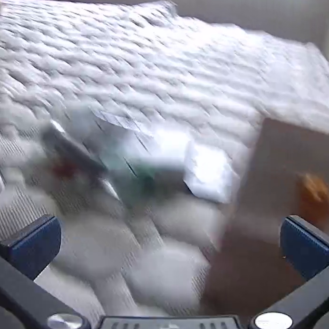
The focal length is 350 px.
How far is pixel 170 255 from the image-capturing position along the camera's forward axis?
27.4cm

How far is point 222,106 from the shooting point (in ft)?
1.819

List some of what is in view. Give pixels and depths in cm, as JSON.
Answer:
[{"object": "pink box", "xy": [320, 188], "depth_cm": 31.4}]

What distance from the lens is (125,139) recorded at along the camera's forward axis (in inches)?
14.63

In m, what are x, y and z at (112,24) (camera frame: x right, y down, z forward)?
(-0.160, -0.419, 0.998)

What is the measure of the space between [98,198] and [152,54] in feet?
1.738

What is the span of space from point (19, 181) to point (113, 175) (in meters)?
0.094

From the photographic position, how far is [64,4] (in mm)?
1264

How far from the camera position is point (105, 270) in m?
0.253

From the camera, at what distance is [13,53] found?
0.657 m

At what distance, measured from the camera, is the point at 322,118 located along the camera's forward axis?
576 mm

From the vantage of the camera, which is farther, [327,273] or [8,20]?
[8,20]

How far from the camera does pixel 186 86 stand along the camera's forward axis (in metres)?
0.619

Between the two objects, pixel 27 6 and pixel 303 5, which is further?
pixel 303 5

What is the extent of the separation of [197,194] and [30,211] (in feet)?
0.513

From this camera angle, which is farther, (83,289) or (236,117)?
(236,117)

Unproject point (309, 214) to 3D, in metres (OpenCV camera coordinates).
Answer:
(0.135, 0.049, 0.310)

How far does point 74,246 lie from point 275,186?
8.65 inches
